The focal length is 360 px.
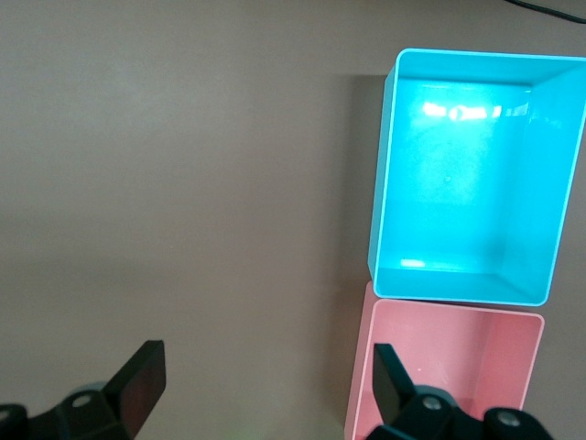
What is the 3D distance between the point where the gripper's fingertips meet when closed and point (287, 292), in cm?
43.3

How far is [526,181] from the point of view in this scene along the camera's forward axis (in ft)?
1.739

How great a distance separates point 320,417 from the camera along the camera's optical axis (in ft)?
2.094

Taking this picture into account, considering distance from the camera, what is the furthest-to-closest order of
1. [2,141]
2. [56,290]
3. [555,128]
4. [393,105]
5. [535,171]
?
[56,290] > [2,141] > [535,171] > [555,128] > [393,105]

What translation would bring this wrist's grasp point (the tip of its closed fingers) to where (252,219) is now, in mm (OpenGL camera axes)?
(-58, 63, -406)

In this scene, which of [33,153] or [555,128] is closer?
[555,128]

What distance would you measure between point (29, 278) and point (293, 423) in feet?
1.724

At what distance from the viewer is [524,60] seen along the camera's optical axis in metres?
0.441

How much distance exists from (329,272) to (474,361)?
0.301 meters

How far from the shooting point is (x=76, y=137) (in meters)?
0.549

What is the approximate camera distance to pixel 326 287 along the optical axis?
1.933ft

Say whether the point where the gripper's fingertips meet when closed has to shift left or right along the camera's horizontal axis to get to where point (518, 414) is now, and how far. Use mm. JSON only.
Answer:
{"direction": "right", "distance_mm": 72}

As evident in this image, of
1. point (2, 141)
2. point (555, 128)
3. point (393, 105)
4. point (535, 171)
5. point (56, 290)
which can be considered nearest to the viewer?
point (393, 105)

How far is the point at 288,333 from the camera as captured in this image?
1.991 ft

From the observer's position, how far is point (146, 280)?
59.3 centimetres

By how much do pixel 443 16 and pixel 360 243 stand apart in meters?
0.354

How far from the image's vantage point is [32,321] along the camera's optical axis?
0.612m

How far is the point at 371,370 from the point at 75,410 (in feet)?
1.911

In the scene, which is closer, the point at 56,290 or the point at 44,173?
the point at 44,173

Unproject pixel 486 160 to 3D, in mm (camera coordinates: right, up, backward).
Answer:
(297, 94, -546)

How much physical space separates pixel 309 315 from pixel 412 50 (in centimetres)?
42.1

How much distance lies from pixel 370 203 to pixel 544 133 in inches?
10.32

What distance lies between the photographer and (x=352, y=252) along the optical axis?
1.893 feet

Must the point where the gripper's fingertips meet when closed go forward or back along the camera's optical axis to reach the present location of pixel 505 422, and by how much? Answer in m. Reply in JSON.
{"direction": "back", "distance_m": 0.070}

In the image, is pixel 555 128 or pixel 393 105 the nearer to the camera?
pixel 393 105

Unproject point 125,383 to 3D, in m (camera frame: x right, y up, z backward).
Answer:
(-0.056, -0.054, -0.117)

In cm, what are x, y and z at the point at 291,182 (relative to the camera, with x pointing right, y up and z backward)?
(-0.6, 6.0, -55.7)
